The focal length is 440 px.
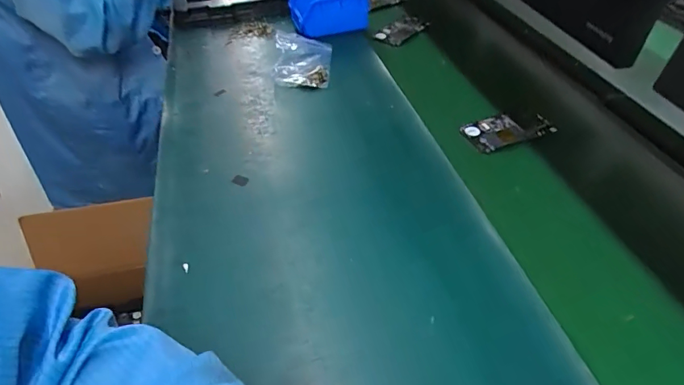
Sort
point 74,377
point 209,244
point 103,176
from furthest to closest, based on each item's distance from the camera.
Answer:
point 103,176, point 209,244, point 74,377

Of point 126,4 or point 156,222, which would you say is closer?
point 156,222

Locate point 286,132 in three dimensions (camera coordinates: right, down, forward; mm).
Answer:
(-78, -84, 609)

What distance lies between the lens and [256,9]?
84.1 centimetres

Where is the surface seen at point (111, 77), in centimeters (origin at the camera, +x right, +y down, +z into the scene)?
(-47.6, -23.7, 89.9)

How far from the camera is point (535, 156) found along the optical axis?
0.557m

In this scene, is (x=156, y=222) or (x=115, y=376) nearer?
(x=115, y=376)

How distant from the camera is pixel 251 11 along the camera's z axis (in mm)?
837

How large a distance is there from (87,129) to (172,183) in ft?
1.871

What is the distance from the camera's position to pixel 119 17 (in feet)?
2.606

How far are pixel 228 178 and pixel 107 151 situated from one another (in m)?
0.638

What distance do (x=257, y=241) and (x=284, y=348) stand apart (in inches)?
5.11

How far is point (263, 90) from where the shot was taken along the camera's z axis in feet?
2.247

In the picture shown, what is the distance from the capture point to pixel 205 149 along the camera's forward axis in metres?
0.598

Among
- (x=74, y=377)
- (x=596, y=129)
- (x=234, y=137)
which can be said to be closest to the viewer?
(x=74, y=377)

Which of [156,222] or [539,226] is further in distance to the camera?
[539,226]

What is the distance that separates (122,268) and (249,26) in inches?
25.83

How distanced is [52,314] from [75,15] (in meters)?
0.632

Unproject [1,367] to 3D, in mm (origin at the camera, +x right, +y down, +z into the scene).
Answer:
(-203, 105, 261)

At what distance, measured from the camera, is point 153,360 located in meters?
0.303

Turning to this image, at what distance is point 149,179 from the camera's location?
1.098 meters

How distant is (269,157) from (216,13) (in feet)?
1.423

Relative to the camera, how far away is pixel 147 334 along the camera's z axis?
0.322 meters
